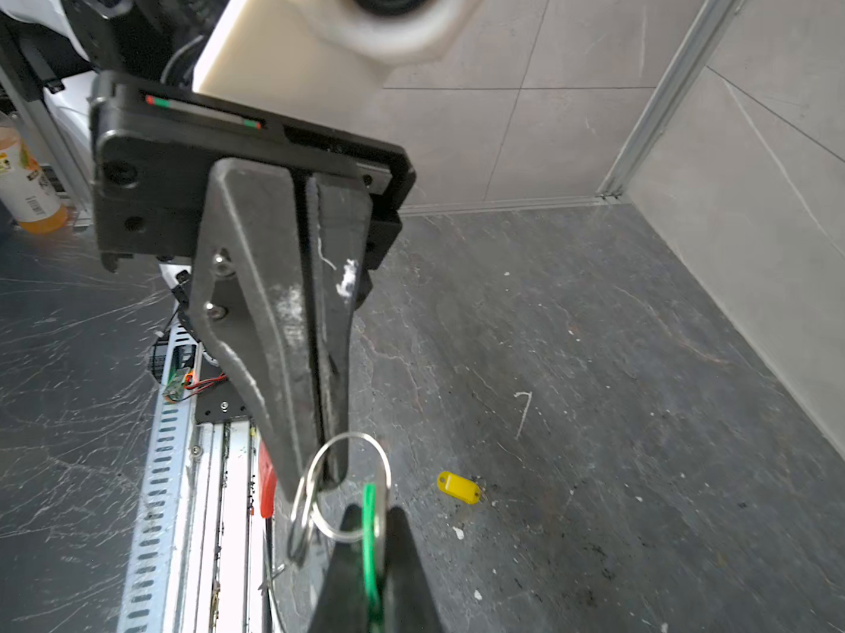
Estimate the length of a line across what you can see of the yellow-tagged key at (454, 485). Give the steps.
Actual size ≈ 4.9 cm
Edges: (438, 478), (480, 497)
Apparent size = √((480 − 438)² + (497 − 478)²) = 46 px
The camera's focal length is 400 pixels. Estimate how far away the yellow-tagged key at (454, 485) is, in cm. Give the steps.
Distance from the camera = focal length × actual size ÷ apparent size = 400 × 4.9 ÷ 46 = 42.6 cm
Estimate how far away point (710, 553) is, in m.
0.427
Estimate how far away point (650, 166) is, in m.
0.789
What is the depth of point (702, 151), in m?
0.689
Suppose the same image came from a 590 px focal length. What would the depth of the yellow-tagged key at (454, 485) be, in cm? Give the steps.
Distance from the camera = focal length × actual size ÷ apparent size = 590 × 4.9 ÷ 46 = 62.8 cm
